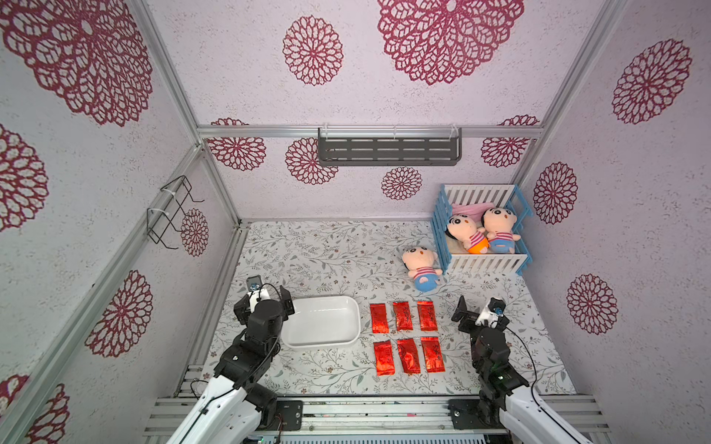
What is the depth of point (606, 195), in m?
0.75
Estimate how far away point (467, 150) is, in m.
1.04
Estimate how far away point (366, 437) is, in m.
0.73
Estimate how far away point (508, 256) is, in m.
0.99
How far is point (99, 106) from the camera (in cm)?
60.4
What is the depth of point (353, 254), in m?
1.13
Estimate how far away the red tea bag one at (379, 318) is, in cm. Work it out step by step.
Physical span ≈ 10.4 cm
Opposite edges: (378, 303), (380, 333)
Span in the image = √((380 - 378)² + (333 - 303)²) = 30 px
Focal length ≈ 280 px
Distance from the camera = focal length · physical span / span in the image = 280 · 10.4 / 30 = 97.1 cm
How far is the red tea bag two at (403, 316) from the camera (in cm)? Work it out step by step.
Physical span ≈ 9.2 cm
Opposite edges: (401, 302), (405, 329)
Span in the image = √((405 - 401)² + (329 - 302)²) = 27 px
Distance from the camera = focal length · physical span / span in the image = 280 · 9.2 / 27 = 95.4 cm
